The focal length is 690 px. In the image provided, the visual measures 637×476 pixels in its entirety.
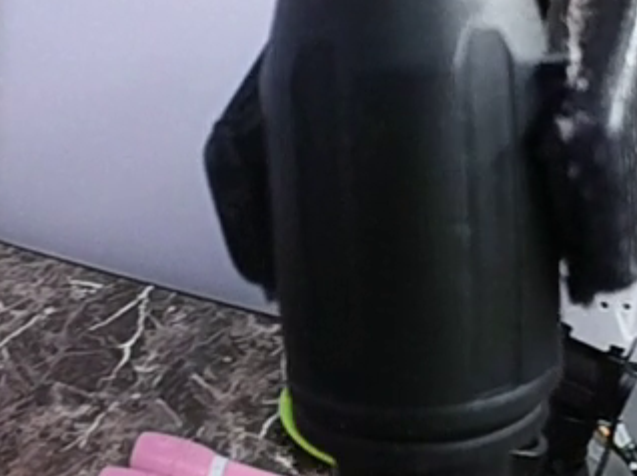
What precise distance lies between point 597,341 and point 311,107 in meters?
0.522

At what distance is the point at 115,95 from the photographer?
0.795 m

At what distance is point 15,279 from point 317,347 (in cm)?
76.7

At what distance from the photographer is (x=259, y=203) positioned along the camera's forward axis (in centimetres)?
6.4

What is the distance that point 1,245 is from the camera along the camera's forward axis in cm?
80.0

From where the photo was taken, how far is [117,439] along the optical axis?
1.793 ft

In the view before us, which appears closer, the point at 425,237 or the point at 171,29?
the point at 425,237

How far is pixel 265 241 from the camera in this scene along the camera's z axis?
6.5 cm

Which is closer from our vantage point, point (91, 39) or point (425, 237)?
point (425, 237)

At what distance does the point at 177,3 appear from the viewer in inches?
29.25

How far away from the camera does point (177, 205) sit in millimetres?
828

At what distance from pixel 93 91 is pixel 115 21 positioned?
90mm

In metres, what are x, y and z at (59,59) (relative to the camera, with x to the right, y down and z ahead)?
(-0.324, -0.218, 0.794)

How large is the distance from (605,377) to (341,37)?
21.02 inches

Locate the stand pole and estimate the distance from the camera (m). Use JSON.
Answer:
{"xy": [409, 265], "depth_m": 0.050}

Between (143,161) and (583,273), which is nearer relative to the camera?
(583,273)

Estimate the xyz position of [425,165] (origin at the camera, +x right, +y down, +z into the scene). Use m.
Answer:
(0.008, -0.005, 0.049)

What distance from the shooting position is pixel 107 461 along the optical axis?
521 millimetres
